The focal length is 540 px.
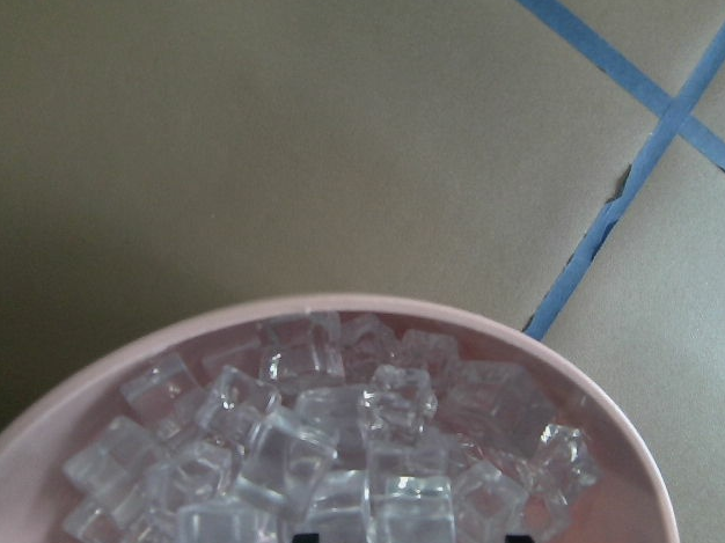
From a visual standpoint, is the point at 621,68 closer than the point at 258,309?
No

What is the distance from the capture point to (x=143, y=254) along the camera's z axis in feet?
0.675

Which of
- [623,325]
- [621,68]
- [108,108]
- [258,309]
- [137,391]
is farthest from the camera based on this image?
[623,325]

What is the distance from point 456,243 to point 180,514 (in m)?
0.143

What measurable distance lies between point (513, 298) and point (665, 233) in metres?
0.078

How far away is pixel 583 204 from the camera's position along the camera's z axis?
23.3cm

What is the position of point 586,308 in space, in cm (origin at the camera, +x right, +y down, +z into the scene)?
(10.2, 1.7, 24.3)

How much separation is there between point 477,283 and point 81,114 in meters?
0.168

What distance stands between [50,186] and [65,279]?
0.113 feet

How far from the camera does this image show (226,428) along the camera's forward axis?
0.166 metres

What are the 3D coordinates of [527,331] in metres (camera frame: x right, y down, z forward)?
(0.074, 0.027, 0.239)

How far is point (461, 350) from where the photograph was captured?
176 millimetres

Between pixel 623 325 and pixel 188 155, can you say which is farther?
pixel 623 325

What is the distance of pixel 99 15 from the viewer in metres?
0.189

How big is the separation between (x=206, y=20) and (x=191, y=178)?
0.058 meters

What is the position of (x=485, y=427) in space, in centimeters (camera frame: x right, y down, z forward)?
(3.8, 4.9, 16.7)

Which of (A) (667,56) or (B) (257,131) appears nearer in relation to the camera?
(B) (257,131)

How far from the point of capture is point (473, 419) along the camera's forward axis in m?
0.166

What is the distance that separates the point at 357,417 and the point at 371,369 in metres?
0.017

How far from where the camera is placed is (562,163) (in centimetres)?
22.8

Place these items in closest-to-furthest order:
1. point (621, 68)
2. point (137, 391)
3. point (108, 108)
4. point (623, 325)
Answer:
point (137, 391) → point (108, 108) → point (621, 68) → point (623, 325)

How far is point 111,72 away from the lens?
0.193 metres

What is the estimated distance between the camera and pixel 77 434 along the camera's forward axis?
6.51 inches
